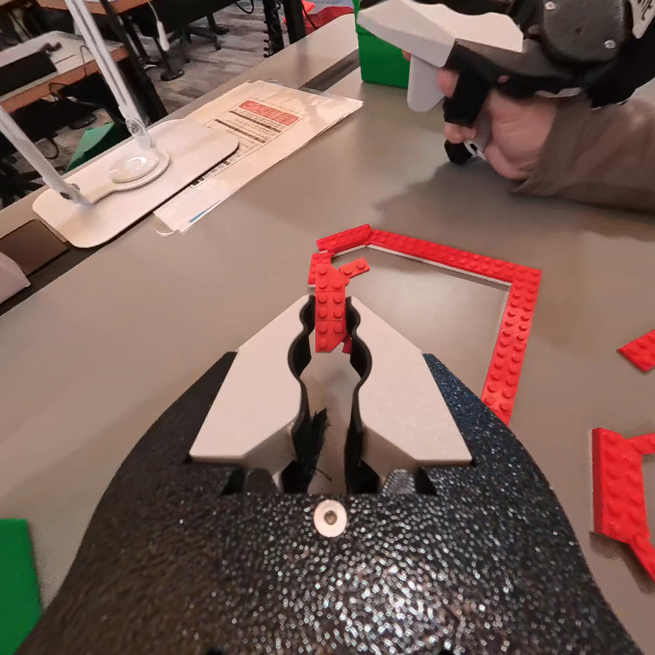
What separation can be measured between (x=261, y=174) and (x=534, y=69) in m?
0.25

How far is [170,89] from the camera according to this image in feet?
8.66

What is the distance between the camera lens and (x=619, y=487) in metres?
0.13

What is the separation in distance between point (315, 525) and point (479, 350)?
0.17 m

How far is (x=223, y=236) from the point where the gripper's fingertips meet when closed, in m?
0.17

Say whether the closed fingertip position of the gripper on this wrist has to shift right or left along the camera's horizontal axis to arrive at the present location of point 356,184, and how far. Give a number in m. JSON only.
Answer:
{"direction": "right", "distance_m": 0.030}

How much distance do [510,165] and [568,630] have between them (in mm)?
292

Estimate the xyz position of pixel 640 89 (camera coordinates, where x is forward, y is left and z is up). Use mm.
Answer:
(309, -353, 268)

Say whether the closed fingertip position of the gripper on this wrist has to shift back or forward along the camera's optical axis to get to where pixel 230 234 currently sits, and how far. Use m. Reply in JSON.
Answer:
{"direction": "forward", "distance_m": 0.115}

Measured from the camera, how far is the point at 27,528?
0.16 meters

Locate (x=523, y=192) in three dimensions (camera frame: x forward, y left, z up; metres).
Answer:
(0.240, -0.172, 0.118)

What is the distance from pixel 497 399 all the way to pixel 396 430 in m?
0.12

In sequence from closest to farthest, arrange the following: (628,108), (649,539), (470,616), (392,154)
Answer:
(470,616), (649,539), (628,108), (392,154)

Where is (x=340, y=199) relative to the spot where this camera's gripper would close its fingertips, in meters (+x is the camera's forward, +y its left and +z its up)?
(0.121, -0.013, 0.113)

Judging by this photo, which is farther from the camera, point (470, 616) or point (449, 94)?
point (449, 94)

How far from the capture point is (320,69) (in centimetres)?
44.0

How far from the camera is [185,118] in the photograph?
0.41 metres

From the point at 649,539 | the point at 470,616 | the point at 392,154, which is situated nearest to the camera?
the point at 470,616

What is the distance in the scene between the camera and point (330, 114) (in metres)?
0.36

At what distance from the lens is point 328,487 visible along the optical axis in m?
0.15

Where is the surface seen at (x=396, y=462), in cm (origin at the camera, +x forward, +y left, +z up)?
(6.5, -1.6, -3.2)

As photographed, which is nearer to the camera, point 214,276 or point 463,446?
point 463,446

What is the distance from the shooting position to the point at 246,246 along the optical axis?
0.26 m

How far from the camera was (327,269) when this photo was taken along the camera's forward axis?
0.15 meters

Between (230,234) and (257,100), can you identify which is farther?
(257,100)

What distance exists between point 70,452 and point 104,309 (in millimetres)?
116

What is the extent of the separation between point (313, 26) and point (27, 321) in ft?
10.23
